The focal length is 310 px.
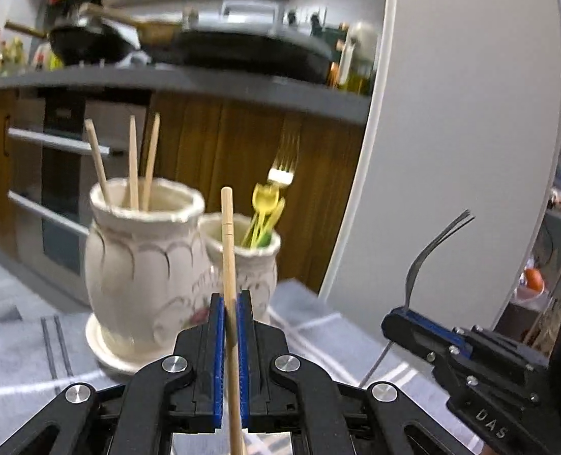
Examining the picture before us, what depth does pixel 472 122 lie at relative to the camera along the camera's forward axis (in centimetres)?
34.0

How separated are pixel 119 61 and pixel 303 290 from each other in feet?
3.613

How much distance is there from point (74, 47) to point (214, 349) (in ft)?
4.010

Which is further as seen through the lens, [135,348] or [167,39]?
[167,39]

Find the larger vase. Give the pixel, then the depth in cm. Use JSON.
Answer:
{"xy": [143, 267], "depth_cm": 18.5}

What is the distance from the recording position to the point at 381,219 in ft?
1.348

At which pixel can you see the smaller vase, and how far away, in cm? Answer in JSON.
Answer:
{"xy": [258, 262], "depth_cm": 25.4}

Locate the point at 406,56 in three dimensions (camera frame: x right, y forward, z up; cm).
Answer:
(17.5, 34.6, 22.2)

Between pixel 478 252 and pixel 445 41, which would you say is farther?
pixel 478 252

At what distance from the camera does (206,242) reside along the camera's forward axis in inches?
9.54

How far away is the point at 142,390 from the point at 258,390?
29 millimetres

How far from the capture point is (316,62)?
0.540 meters

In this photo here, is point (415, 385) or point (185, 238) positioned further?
point (415, 385)

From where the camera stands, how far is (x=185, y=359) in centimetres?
7.8

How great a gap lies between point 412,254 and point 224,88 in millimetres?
403

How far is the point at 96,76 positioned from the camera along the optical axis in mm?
550

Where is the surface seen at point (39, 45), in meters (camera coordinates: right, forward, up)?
(-1.237, 1.089, 0.997)

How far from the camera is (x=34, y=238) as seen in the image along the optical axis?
0.790 metres

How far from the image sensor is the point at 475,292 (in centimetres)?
38.8
